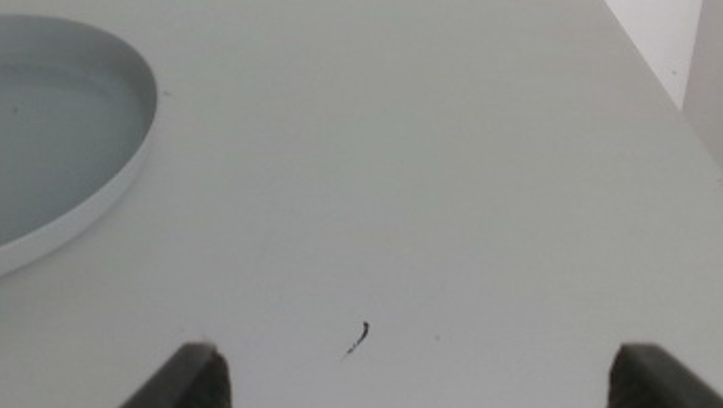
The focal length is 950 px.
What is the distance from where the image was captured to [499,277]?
0.351 meters

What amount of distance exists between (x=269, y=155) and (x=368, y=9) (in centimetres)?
13.3

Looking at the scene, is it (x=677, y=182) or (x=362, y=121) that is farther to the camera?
(x=362, y=121)

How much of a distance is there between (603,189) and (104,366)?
0.665ft

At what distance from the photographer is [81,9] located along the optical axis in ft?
1.691

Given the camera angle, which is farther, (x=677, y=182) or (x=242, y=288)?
(x=677, y=182)

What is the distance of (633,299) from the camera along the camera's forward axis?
13.45 inches

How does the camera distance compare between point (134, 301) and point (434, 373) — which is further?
point (134, 301)

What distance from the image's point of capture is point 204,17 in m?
0.503

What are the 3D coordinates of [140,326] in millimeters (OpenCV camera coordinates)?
(-77, 43, 340)

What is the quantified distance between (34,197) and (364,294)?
14.6cm

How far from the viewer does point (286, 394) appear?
31.5cm

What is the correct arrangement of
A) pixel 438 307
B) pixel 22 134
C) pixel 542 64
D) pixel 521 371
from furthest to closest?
pixel 542 64
pixel 22 134
pixel 438 307
pixel 521 371

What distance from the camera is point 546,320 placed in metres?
0.335

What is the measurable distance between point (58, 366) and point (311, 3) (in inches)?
10.18

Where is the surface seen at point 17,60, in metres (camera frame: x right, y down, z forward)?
(-0.168, -0.071, 0.469)

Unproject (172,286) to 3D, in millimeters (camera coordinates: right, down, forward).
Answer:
(-69, 30, 354)

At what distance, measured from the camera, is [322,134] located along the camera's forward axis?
42.1 cm

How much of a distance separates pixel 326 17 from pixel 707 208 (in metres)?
0.221

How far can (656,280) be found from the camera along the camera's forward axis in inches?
13.71

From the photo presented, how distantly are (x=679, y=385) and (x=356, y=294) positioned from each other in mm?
248

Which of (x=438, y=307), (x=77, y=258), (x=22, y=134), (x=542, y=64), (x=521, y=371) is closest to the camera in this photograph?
(x=521, y=371)

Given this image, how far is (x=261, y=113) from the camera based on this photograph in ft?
1.428
